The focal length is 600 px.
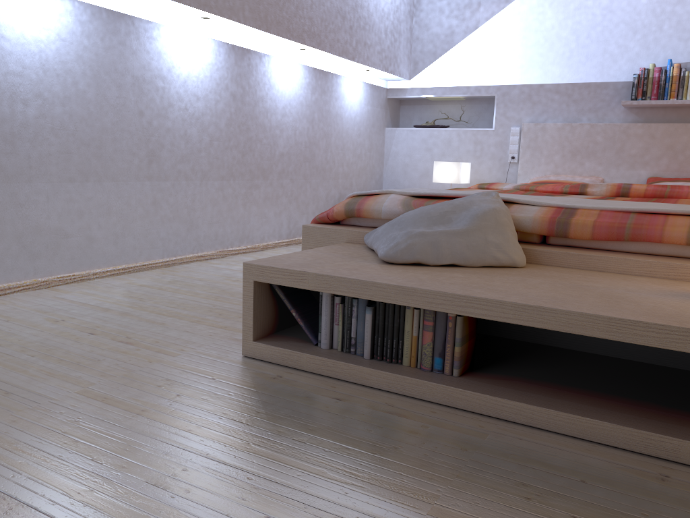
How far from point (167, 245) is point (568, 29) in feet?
11.5

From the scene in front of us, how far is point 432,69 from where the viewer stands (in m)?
5.28

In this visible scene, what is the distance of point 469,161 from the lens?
521 centimetres

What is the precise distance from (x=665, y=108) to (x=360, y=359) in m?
3.81

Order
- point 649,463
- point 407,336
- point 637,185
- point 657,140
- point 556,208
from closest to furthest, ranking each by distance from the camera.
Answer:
point 649,463
point 407,336
point 556,208
point 637,185
point 657,140

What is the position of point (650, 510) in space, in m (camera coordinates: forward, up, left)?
(1.13, -0.47, -0.58)

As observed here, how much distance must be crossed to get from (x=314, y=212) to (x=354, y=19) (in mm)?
1467

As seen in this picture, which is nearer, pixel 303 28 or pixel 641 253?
pixel 641 253

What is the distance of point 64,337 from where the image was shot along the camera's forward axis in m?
2.03

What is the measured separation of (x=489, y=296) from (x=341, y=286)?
1.37ft

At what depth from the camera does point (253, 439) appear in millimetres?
1351

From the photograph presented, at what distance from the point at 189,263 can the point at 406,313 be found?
2132 mm

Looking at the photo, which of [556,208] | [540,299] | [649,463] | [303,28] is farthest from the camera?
[303,28]

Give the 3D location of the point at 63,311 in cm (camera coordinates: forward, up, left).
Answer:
(235, -21, 111)

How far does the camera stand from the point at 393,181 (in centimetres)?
560

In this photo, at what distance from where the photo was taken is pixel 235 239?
153 inches

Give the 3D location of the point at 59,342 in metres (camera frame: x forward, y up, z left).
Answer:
(1.97, -0.28, 0.94)

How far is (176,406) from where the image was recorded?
4.96 ft

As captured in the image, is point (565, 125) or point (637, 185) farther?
point (565, 125)

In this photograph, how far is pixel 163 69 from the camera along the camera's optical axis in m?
3.22

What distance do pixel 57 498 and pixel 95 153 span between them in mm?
2165

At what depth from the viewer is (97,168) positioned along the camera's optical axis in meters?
2.93

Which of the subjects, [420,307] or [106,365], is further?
[106,365]
